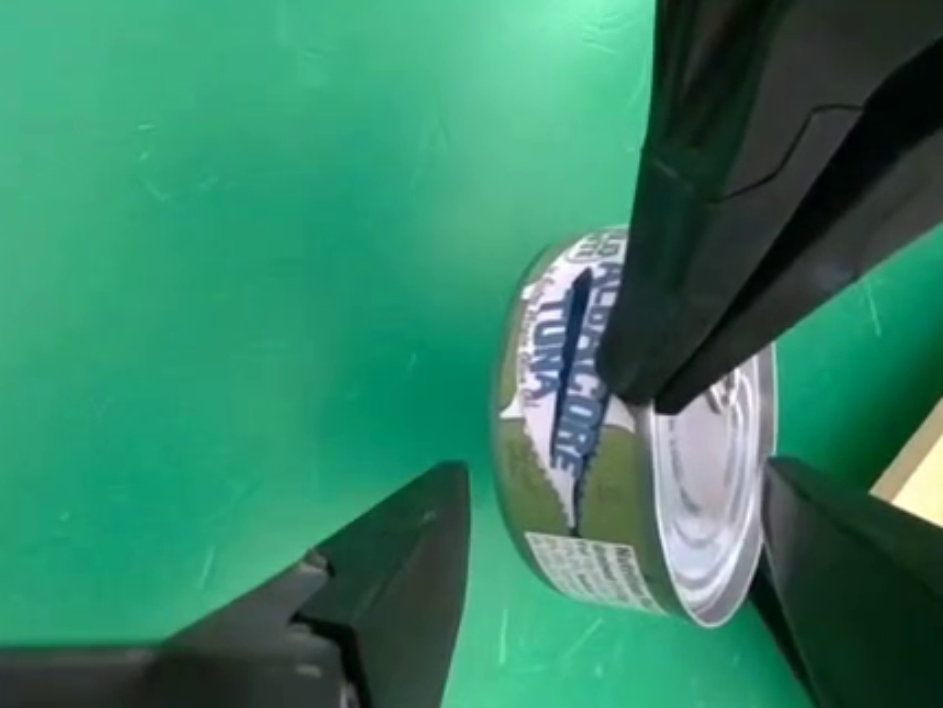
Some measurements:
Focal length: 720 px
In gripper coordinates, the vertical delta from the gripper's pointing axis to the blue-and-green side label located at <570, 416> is 0.8 centimetres up.
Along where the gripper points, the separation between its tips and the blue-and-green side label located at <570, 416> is 1.2 centimetres.
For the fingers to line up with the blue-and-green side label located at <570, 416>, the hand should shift 0.7 centimetres left.
